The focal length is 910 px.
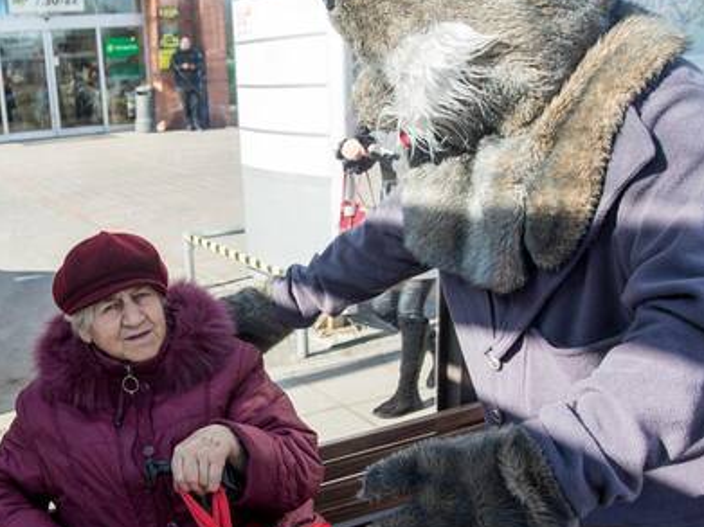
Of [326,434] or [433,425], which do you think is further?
[326,434]

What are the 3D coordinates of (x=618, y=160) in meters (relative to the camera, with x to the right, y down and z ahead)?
(0.41, -0.16, 1.56)

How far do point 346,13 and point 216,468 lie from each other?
879 mm

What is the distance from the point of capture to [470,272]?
5.59ft

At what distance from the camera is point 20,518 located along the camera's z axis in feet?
5.96

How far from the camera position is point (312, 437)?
1995 millimetres

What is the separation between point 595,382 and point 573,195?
0.33 meters

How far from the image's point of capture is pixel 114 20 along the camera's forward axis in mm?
3312

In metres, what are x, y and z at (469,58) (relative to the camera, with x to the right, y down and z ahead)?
(0.18, -0.32, 1.53)

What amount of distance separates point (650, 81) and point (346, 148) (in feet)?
10.7

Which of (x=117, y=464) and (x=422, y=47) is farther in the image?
(x=117, y=464)

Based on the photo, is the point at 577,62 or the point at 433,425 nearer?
the point at 577,62

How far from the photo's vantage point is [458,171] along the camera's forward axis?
68.1 inches

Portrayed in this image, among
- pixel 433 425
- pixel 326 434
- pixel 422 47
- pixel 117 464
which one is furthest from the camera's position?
pixel 326 434

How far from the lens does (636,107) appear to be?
62.7 inches

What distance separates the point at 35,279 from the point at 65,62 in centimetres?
87

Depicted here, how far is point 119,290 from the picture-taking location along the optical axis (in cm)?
183

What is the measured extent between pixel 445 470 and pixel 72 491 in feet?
2.92

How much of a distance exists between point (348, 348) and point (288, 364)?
17.2 inches

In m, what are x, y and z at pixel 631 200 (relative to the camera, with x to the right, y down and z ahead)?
(0.44, -0.10, 1.56)

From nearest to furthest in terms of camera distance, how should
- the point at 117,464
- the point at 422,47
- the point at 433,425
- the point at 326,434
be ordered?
the point at 422,47, the point at 117,464, the point at 433,425, the point at 326,434

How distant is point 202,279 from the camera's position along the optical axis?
5.91 metres

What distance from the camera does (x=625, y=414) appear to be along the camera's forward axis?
4.45 feet
